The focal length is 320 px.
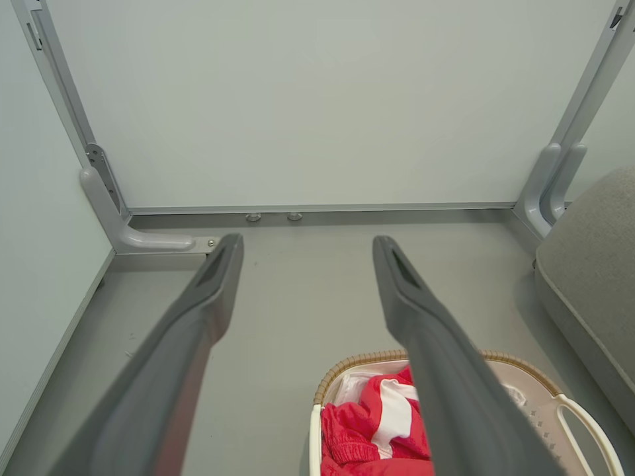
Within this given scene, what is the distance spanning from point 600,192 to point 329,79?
496mm

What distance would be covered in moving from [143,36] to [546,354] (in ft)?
3.071

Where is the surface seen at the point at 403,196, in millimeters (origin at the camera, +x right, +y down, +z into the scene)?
(214, -102, 808)

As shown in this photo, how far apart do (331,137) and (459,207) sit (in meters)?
0.395

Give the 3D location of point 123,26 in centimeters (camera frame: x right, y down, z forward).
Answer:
(-33.1, -36.5, 52.8)

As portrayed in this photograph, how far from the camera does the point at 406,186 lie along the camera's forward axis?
0.789 m

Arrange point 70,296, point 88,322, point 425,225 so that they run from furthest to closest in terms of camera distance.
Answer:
point 425,225, point 88,322, point 70,296

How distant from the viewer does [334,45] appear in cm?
58.6

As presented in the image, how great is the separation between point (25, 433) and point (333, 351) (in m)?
0.524

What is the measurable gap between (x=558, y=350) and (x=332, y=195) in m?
0.559

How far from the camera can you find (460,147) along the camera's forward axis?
0.737 m

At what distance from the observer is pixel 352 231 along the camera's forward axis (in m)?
0.863

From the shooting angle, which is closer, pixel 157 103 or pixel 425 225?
pixel 157 103

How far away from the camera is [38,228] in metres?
0.436

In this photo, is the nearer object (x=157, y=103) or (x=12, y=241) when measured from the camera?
(x=12, y=241)

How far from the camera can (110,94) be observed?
59.5 centimetres

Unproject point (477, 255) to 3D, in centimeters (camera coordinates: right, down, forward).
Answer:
(39.8, 4.4, 81.2)

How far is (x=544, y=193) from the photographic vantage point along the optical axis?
82.8 cm

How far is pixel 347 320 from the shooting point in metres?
0.647

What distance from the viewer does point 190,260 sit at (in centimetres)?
71.7

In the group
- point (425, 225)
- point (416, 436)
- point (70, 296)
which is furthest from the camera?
point (425, 225)

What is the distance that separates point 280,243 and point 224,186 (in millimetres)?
197
